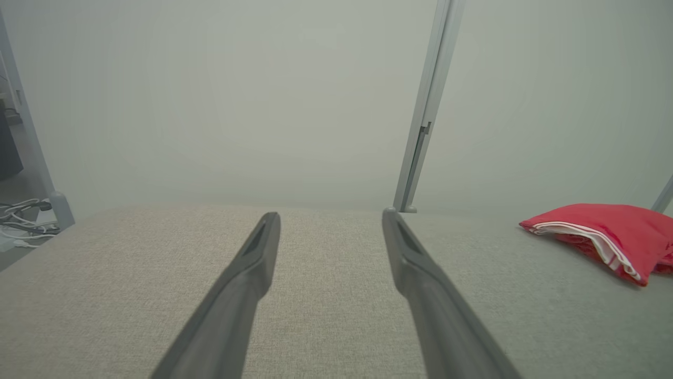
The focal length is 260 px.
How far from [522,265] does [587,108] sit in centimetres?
71.3

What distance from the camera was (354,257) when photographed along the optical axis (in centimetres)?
33.1

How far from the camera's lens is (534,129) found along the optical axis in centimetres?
74.2

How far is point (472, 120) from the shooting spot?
0.72m

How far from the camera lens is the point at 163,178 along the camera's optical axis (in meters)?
0.68

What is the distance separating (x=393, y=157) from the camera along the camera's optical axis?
73.3 cm

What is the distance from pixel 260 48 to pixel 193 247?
484mm

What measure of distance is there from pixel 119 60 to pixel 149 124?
0.15m

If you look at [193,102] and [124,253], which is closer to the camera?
[124,253]

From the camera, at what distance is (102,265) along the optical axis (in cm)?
28.0

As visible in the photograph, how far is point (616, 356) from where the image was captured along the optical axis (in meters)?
0.23

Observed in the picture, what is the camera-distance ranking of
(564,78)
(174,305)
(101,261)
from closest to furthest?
(174,305) < (101,261) < (564,78)

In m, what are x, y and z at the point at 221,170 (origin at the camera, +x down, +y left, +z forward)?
(-0.082, 0.312, 0.689)

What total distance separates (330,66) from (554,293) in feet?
1.98

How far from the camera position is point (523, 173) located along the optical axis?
0.80m

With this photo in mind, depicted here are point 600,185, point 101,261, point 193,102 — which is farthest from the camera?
point 600,185

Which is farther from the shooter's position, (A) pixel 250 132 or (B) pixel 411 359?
(A) pixel 250 132

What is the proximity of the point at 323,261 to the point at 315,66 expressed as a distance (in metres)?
0.49

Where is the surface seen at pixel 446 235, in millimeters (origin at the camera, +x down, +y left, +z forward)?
(54, -174, 408)

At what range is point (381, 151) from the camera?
0.72 meters

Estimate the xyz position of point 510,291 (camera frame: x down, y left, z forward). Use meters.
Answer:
(0.105, -0.201, 0.294)

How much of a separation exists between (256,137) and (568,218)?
0.67m
